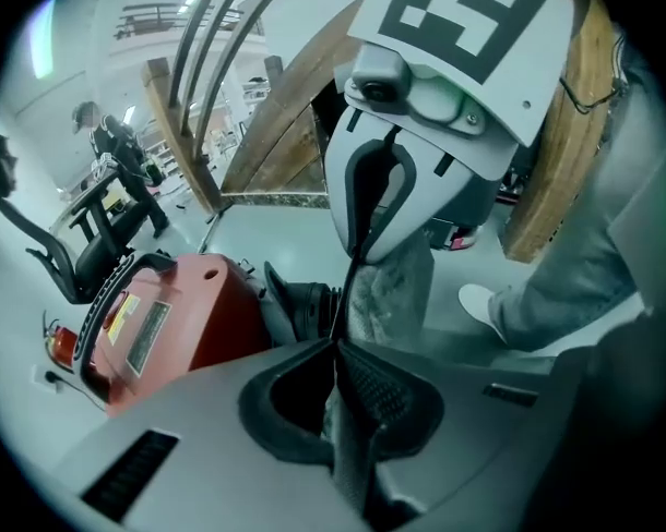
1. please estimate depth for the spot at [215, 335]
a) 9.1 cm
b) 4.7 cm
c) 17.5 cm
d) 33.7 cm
a)
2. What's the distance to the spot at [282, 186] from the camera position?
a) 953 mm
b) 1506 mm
a)
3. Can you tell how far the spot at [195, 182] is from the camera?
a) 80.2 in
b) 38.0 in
b)
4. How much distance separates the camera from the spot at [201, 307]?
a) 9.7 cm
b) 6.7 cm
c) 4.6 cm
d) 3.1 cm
a)
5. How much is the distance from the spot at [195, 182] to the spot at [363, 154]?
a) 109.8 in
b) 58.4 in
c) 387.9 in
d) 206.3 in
b)
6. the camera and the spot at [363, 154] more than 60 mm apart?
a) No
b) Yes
b)
